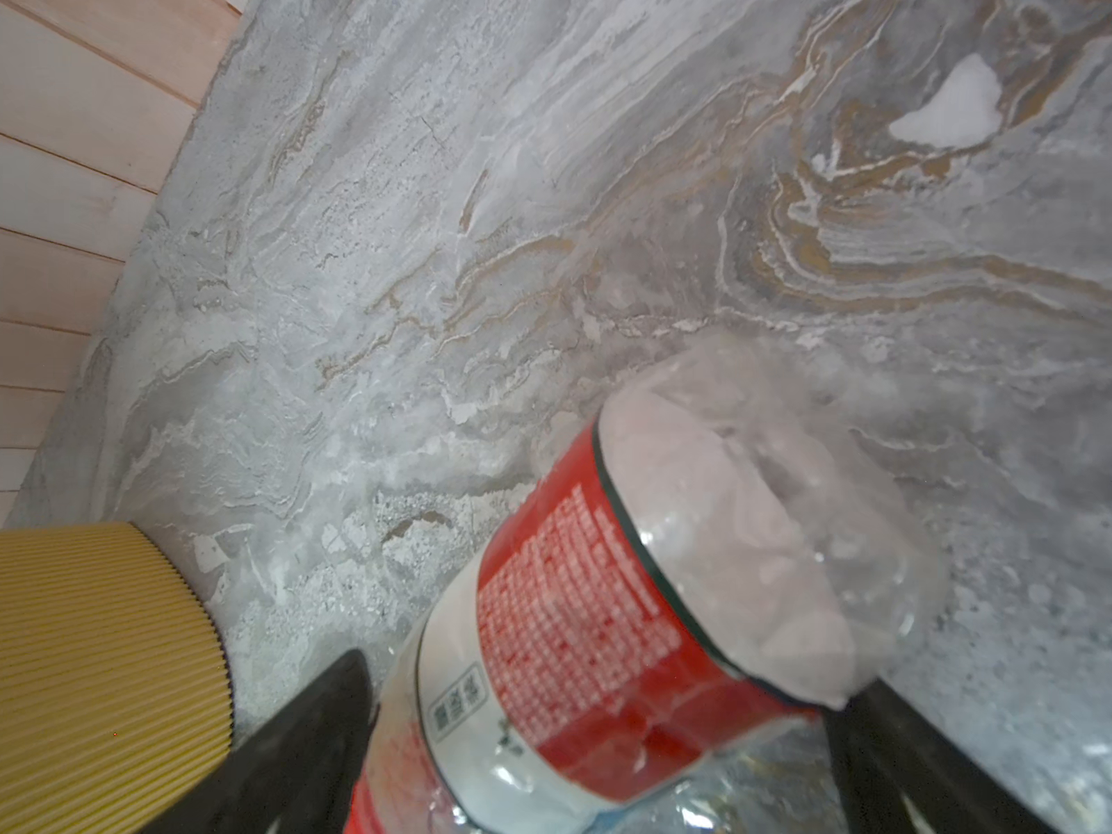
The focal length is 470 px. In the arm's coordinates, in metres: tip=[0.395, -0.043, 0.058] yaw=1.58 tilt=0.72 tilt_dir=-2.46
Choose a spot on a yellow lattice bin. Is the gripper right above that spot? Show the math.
Yellow lattice bin: at (94, 690)
Where the gripper would land: (601, 676)
Offset right in the picture ≈ -0.246 m
Offset up in the picture ≈ -0.055 m
Picture right, in the arm's axes = (cos(yaw), sin(yaw)) = (cos(1.58), sin(1.58)) = (-0.009, 1.000)
Picture up, in the arm's axes = (-sin(yaw), cos(yaw)) = (-1.000, -0.009)
Move = offset right * picture right + offset up * picture up = -0.246 * (-0.009, 1.000) + (-0.055) * (-1.000, -0.009) = (0.057, -0.246) m
New position = tip + move = (0.395, -0.043) + (0.057, -0.246) = (0.452, -0.289) m
Length of the move = sqrt(0.057^2 + (-0.246)^2) = 0.253 m
Lined up (within 0.02 m)? 0.253 >= 0.02, so no
